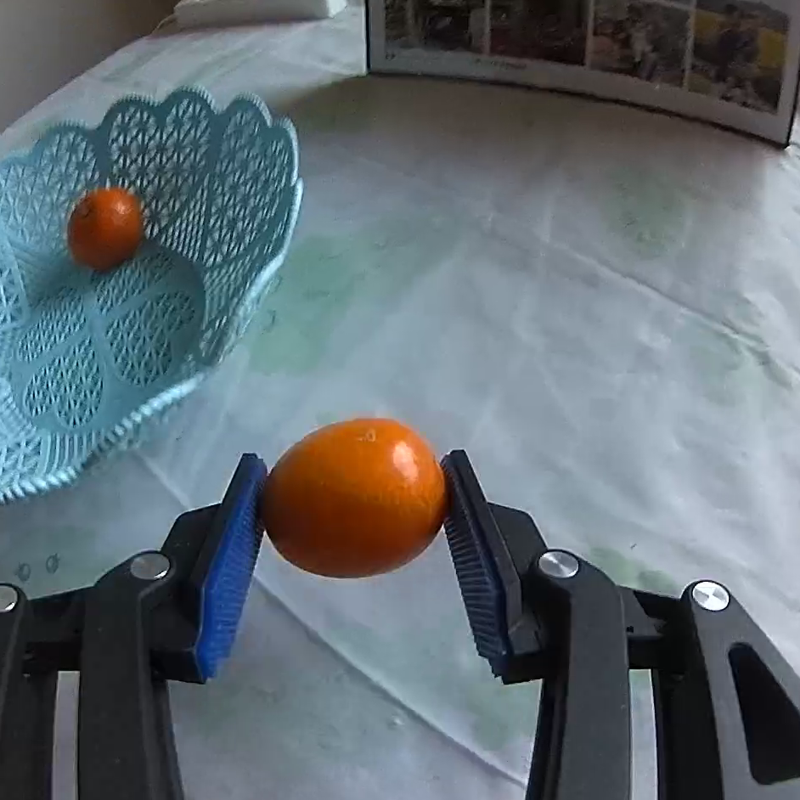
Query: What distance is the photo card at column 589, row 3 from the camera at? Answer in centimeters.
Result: I'd estimate 24.8 cm.
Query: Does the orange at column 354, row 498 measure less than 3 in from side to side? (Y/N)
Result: Y
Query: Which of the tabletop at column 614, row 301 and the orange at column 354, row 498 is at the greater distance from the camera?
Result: The tabletop is farther.
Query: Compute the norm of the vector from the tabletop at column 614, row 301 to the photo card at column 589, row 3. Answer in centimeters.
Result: About 20.1 cm, straight-line.
